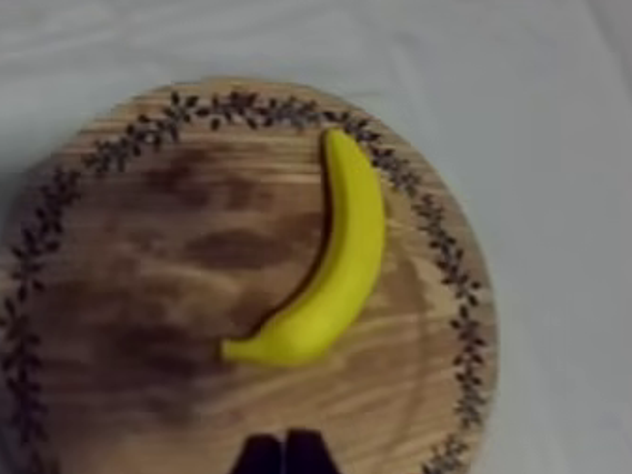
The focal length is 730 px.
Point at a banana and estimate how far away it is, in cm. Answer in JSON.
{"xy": [319, 280], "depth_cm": 40.6}
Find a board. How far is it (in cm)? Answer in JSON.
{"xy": [132, 308], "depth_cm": 39.4}
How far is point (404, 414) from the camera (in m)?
0.435
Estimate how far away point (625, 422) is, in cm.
50.1
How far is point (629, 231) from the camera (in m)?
0.522
